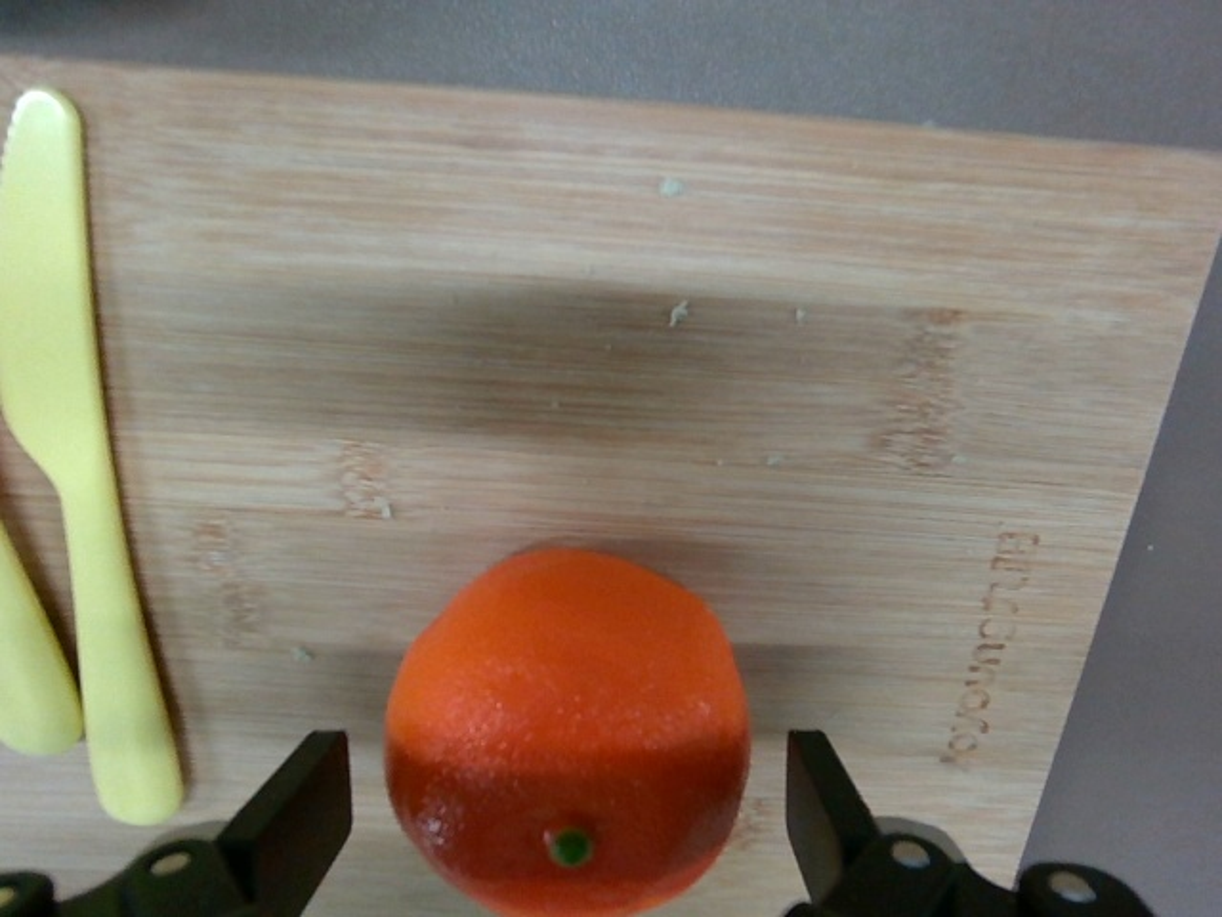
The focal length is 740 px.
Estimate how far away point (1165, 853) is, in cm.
21.8
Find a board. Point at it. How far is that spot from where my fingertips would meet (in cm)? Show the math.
Where the fingertips would meet: pixel (570, 746), depth ≈ 16.4 cm
Board: pixel (764, 383), depth ≈ 15.9 cm
Forward = object depth − fingertip depth = 15.9 − 16.4 = -0.5 cm
Right of the fingertips ≈ 4.2 cm
Down from the fingertips ≈ -8.0 cm
Distance = √(forward² + right² + down²) = √((-0.5)² + 4.2² + (-8.0)²) = 9.0 cm
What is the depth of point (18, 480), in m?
0.162
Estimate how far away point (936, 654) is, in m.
0.181
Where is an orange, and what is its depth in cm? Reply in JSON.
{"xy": [568, 726], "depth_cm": 12.8}
